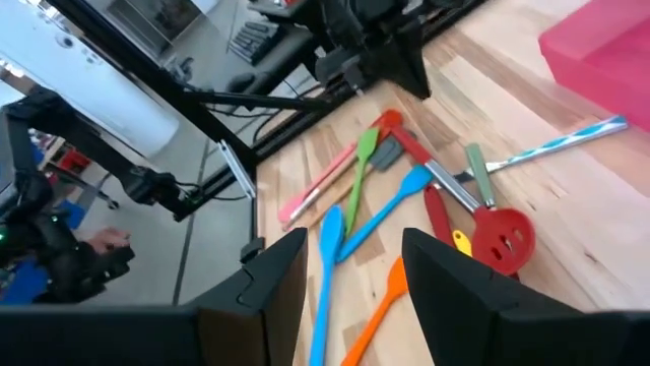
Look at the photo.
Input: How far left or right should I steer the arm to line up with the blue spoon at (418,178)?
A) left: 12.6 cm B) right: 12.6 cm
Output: B) right: 12.6 cm
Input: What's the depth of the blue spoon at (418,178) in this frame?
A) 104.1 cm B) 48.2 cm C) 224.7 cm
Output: B) 48.2 cm
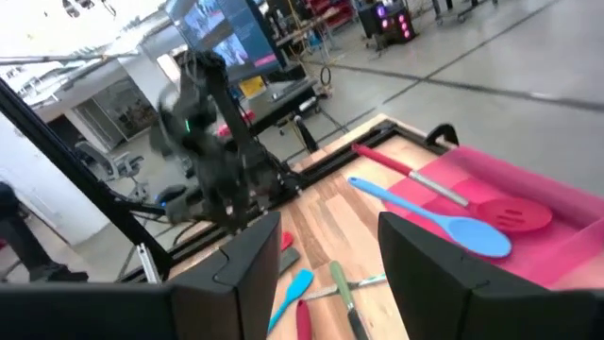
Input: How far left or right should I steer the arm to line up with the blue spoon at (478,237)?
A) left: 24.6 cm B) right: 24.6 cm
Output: B) right: 24.6 cm
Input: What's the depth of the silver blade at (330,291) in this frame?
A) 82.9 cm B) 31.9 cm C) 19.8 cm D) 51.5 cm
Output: D) 51.5 cm
